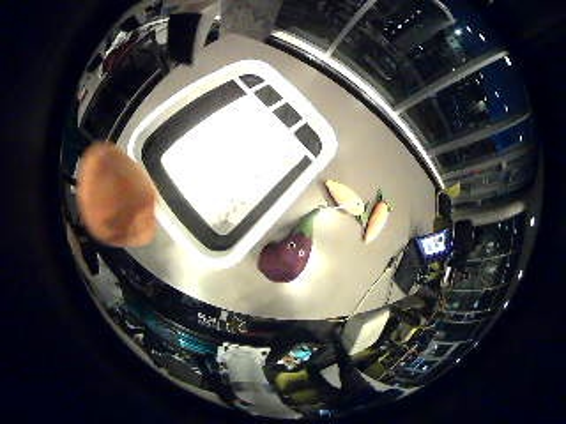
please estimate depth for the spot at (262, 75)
278 mm
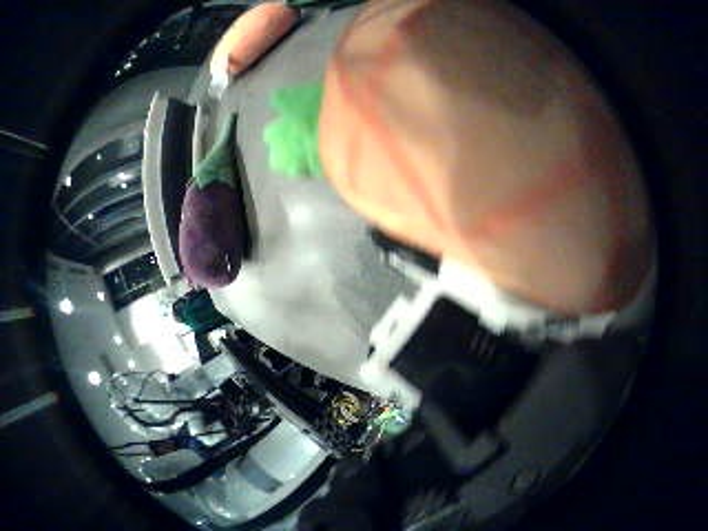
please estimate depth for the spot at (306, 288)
152 mm
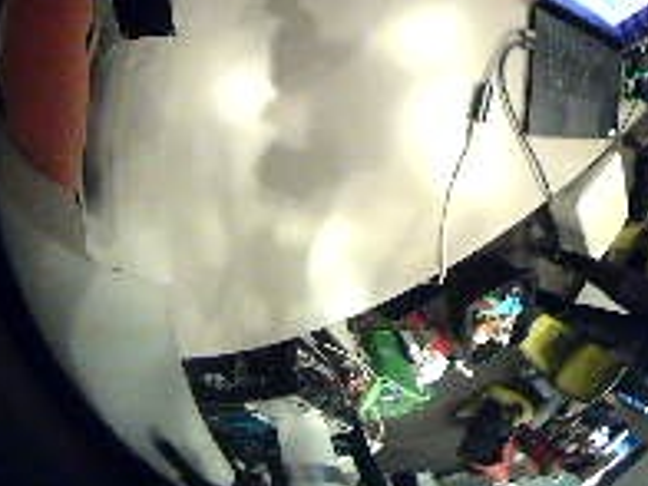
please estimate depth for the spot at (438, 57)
246 mm
